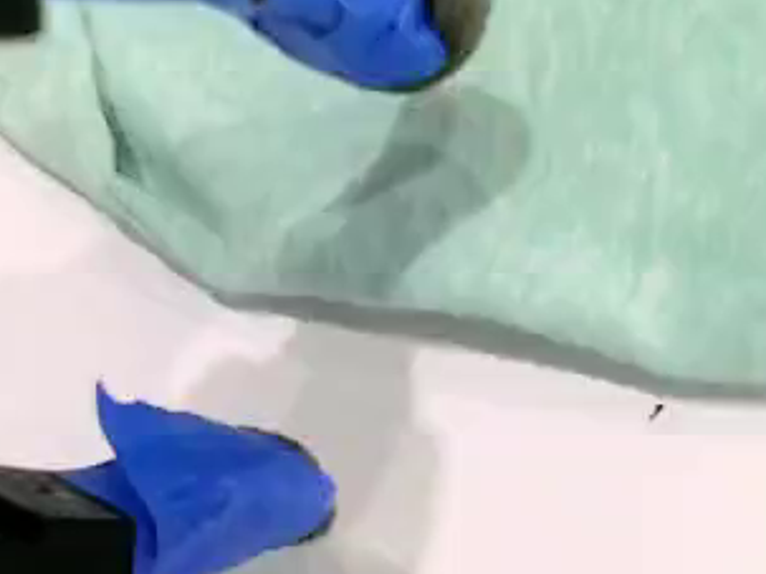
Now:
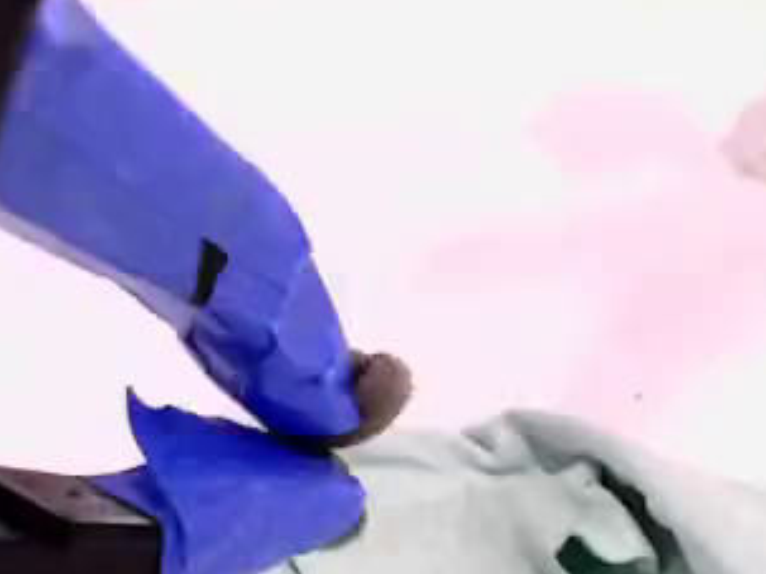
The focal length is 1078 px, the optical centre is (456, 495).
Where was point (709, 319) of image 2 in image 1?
out of view
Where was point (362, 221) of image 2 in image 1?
out of view
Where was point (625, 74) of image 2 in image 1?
out of view
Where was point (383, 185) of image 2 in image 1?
out of view
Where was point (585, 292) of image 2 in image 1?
out of view
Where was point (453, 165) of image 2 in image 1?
out of view
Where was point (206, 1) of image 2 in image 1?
out of view
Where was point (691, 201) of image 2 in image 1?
out of view
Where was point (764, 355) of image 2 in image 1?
out of view
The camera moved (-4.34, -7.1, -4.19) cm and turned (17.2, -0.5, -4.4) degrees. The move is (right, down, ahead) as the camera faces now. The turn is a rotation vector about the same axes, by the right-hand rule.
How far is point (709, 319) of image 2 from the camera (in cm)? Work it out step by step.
Match in image 1: out of view, so can't triangulate
Estimated depth ≈ 24.3 cm
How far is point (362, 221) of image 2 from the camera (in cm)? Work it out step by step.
Match in image 1: out of view, so can't triangulate
Estimated depth ≈ 30.5 cm
